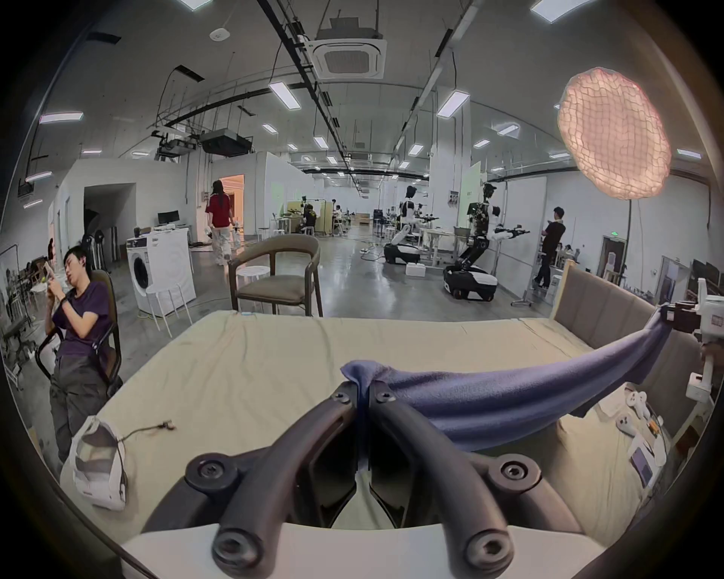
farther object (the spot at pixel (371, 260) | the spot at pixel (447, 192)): The spot at pixel (447, 192)
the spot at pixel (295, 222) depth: 659 centimeters
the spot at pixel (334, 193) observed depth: 698 centimeters
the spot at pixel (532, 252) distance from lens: 223 centimeters
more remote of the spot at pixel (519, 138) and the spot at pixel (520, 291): The spot at pixel (519, 138)
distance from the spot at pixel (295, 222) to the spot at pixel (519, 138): 847 centimeters
